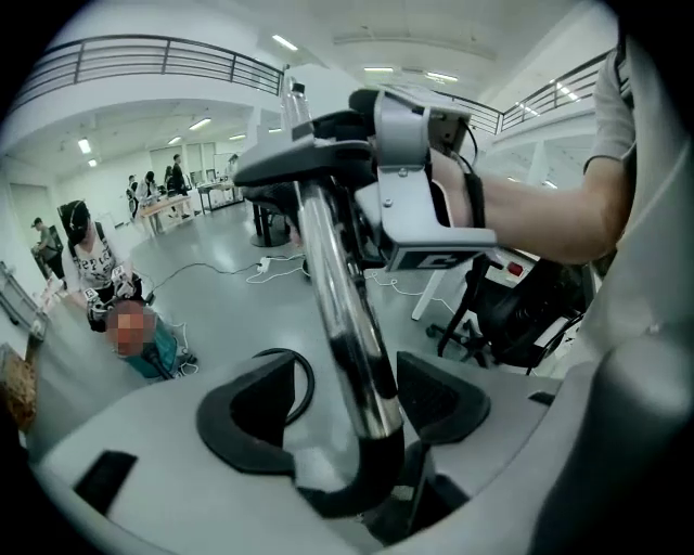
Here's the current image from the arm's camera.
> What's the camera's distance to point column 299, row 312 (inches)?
45.1 inches
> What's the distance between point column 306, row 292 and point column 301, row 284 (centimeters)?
10.6 centimeters
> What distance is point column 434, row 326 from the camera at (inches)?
41.9 inches
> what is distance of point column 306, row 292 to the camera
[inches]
52.2 inches
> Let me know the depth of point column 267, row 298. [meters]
1.212 meters
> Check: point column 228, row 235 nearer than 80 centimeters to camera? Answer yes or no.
No
